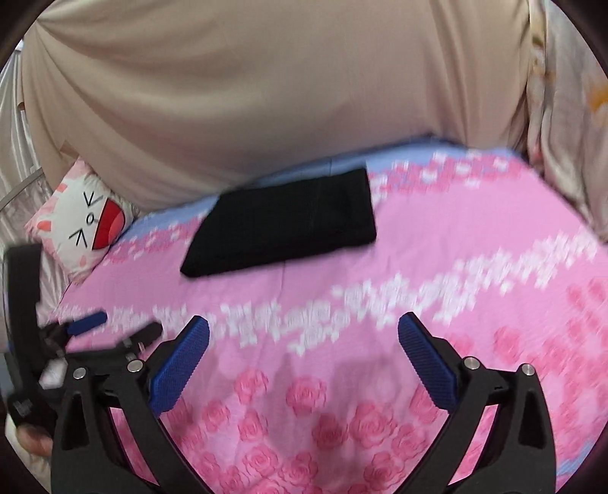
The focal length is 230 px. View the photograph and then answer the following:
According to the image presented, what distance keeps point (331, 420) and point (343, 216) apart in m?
0.250

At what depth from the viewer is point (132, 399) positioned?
4.7cm

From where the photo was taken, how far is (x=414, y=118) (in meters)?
0.420

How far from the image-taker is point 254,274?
320mm

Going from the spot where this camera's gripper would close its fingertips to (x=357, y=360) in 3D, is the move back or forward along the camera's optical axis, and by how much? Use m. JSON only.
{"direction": "forward", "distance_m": 0.067}

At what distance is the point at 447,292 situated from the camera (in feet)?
0.694

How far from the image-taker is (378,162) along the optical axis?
18.53 inches

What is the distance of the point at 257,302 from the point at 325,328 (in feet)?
0.317

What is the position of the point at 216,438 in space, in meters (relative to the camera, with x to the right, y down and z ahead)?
(-0.083, 0.180, 0.157)

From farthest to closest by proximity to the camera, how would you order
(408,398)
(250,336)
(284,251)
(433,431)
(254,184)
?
(254,184) > (284,251) > (250,336) > (408,398) > (433,431)

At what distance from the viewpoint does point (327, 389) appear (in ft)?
0.597

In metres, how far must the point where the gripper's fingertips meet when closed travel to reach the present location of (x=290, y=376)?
0.112

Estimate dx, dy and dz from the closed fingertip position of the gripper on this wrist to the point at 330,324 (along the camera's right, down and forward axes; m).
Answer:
(0.027, 0.041, 0.105)

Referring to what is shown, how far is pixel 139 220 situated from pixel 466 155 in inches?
39.32

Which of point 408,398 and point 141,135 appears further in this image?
point 141,135

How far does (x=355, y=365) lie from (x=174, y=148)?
524 millimetres

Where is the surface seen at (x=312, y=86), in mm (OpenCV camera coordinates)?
(18, -311, 364)

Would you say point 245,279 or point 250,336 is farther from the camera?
point 245,279

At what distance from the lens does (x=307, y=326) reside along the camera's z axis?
0.241 m

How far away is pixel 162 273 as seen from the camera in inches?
15.47

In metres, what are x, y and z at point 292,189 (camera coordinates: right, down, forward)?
(-0.019, -0.109, 0.404)

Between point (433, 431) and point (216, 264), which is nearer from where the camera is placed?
point (433, 431)

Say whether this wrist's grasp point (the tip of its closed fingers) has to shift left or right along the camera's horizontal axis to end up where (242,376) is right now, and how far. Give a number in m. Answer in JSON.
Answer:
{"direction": "left", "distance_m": 0.065}

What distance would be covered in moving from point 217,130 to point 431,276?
455 mm

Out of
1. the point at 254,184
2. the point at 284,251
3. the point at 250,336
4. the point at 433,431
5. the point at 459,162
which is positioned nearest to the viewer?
the point at 433,431

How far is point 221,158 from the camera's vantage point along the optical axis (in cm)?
47.6

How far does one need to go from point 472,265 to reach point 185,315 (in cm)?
38.5
